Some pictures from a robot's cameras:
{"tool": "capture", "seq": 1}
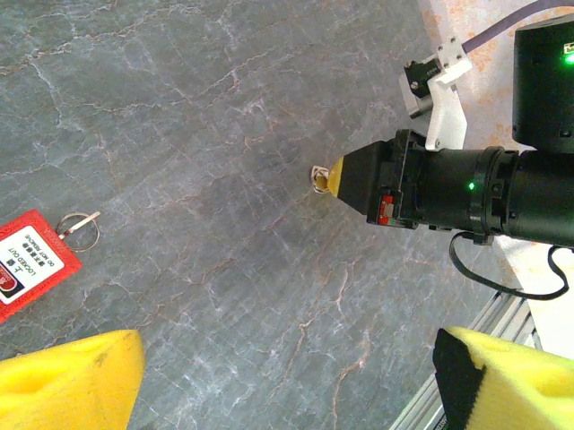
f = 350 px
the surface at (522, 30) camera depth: 17.4 cm
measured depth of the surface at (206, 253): 25.5 cm
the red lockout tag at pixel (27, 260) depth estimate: 17.5 cm
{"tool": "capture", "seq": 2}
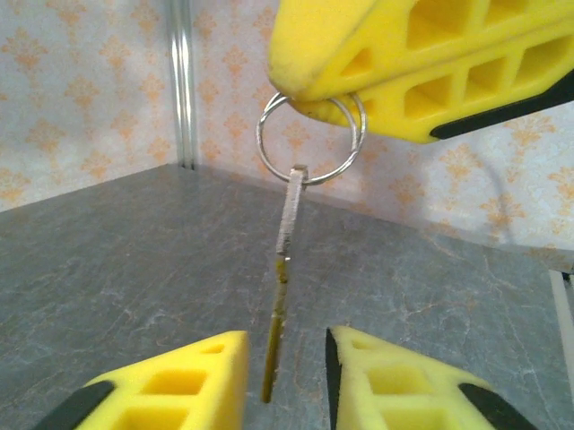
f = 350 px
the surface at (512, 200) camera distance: 50.9 cm
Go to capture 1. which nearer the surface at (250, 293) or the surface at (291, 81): the surface at (250, 293)
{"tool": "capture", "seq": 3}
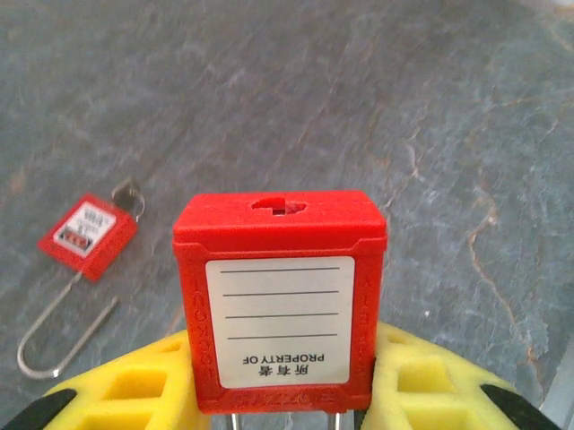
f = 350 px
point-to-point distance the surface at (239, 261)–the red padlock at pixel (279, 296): 1.0 cm
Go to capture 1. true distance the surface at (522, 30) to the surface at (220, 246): 22.1 cm
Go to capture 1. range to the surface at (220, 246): 26.2 cm
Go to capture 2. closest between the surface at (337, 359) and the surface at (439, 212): the surface at (337, 359)
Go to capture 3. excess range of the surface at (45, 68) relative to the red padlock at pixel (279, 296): 27.0 cm
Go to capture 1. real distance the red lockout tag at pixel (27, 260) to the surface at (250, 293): 14.7 cm
